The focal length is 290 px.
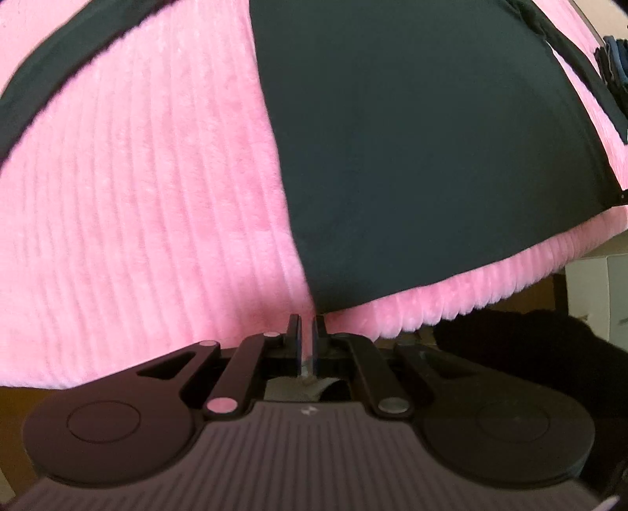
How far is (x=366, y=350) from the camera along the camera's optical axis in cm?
9.4

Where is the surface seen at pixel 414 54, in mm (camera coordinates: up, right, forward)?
(165, 87, 189)

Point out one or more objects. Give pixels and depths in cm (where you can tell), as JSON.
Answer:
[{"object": "dark mass", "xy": [530, 354]}, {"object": "dark long-sleeved garment", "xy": [412, 158], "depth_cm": 18.0}, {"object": "white box", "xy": [597, 291]}, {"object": "pink ribbed plush blanket", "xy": [137, 216], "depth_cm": 18.2}]

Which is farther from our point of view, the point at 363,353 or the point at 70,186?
the point at 70,186

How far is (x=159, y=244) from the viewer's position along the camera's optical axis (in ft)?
0.59

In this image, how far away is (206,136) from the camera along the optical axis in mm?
189

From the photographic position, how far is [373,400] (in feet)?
0.21

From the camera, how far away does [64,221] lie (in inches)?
6.89

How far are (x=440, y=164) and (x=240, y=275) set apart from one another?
15.3cm

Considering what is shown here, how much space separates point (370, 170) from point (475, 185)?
7.9cm

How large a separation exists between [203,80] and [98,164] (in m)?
0.11

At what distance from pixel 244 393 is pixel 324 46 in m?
0.24

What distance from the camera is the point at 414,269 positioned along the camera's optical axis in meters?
0.17

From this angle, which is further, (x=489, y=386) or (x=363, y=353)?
(x=363, y=353)

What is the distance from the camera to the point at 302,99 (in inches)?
7.35

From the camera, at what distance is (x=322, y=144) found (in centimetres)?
18.3

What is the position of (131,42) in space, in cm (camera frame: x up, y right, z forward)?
(19.5, -16.5, 17.8)

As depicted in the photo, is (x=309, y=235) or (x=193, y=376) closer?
(x=193, y=376)
